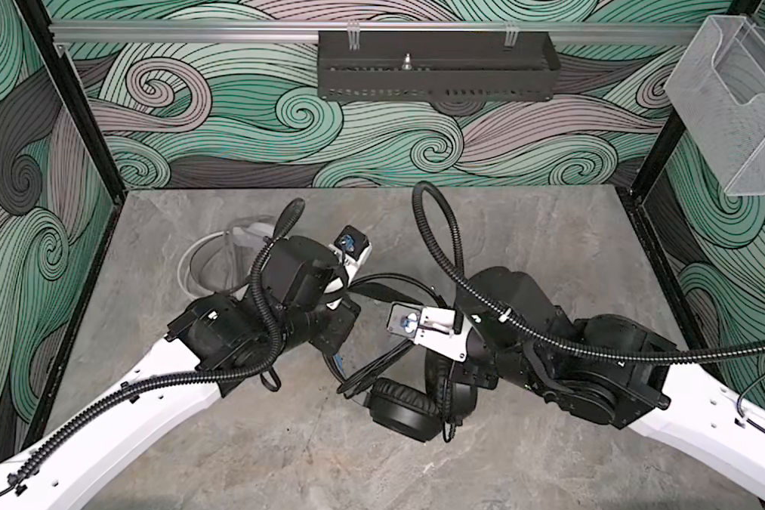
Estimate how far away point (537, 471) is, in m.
0.853
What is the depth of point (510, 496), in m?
0.826
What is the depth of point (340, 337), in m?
0.647
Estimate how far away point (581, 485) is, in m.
0.836
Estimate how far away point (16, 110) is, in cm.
92.0
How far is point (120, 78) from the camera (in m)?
1.075
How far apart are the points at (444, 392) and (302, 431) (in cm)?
33.1
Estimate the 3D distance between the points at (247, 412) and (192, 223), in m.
0.458
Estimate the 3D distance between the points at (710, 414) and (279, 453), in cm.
63.0
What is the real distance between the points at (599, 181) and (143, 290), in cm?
104.0
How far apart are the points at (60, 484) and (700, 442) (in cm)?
48.9
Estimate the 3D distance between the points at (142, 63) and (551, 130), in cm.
84.4
